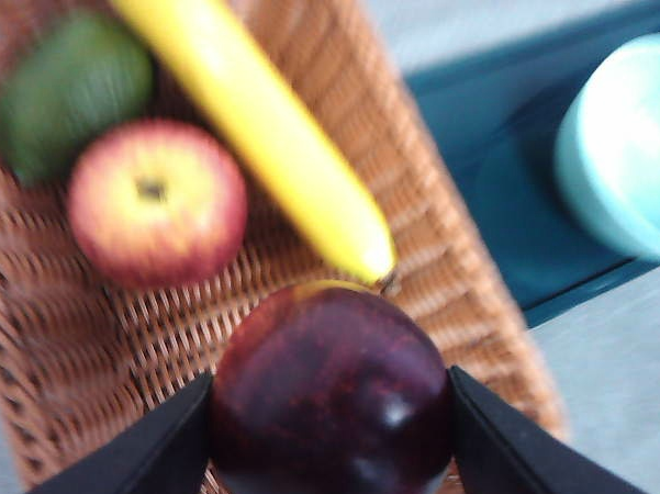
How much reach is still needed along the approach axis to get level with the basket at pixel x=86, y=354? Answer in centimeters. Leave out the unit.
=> 8.2
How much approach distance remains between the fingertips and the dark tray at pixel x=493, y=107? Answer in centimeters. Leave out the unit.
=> 21.1
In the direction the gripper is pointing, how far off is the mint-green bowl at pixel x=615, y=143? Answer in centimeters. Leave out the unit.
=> 20.8
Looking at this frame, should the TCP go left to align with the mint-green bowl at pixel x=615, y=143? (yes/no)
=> no
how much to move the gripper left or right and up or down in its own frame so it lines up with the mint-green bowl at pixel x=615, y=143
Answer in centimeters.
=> 17.2 right / 3.3 up
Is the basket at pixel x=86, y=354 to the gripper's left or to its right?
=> left
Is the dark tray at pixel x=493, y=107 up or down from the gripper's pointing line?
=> up
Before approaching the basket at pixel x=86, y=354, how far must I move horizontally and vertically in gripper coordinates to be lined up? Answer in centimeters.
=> 10.6 left / 4.0 down
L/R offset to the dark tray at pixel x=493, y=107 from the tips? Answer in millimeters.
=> 96 right
